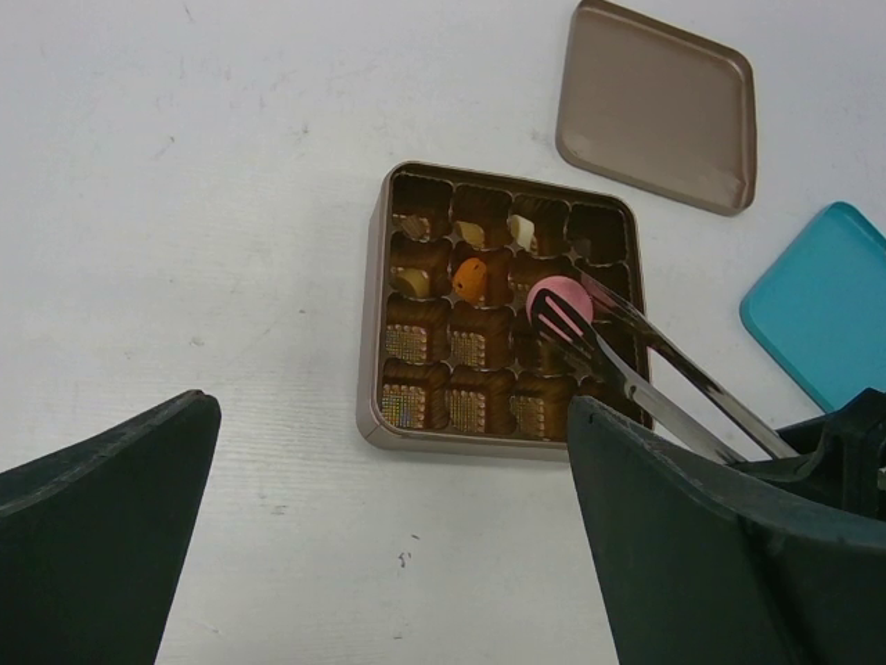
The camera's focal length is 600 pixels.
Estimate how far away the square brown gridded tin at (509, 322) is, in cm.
41.1
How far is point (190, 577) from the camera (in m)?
0.346
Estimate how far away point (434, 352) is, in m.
0.407
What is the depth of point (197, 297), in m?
0.396
